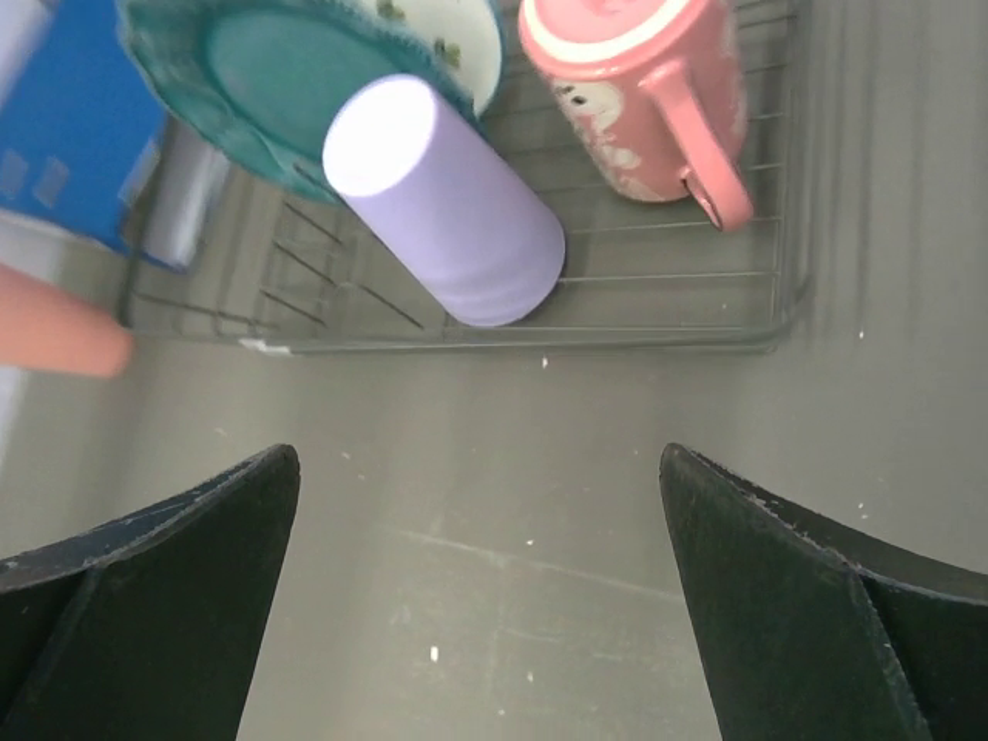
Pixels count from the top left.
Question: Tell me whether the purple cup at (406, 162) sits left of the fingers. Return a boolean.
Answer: True

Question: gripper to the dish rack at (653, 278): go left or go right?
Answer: Confirmed: right.

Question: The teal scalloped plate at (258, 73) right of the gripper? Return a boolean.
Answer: False

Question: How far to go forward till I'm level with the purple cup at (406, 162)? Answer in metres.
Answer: 0.147m forward.

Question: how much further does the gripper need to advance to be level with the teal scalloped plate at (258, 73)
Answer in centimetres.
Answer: The teal scalloped plate at (258, 73): 26.8cm.

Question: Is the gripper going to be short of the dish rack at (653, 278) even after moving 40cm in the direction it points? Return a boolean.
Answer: False

